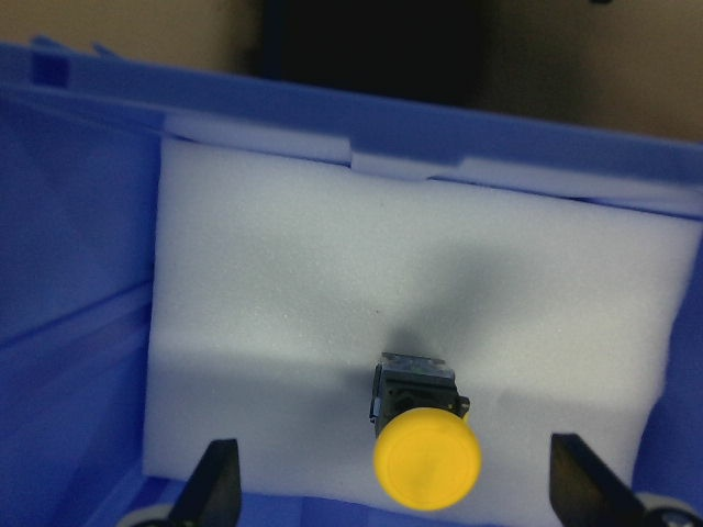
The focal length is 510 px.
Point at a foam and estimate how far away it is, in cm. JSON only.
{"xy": [301, 269], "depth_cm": 25.4}
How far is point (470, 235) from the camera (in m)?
0.250
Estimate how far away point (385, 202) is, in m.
0.248
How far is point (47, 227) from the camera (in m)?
0.171
